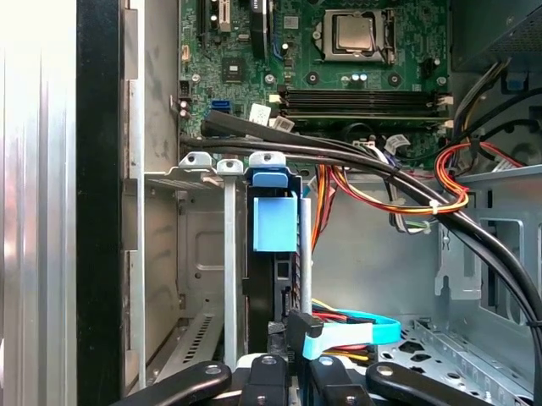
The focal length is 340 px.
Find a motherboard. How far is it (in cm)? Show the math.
Position in the image: (330, 65)
Opposite edges: (179, 77), (448, 77)
Apparent size = 448 - 179 = 269 px
Physical size: about 24.4 cm
Depth = focal length * physical size / apparent size = 340 * 24.4 / 269 = 30.8 cm
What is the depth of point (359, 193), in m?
0.235
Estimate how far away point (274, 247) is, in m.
0.158
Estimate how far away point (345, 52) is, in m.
0.297
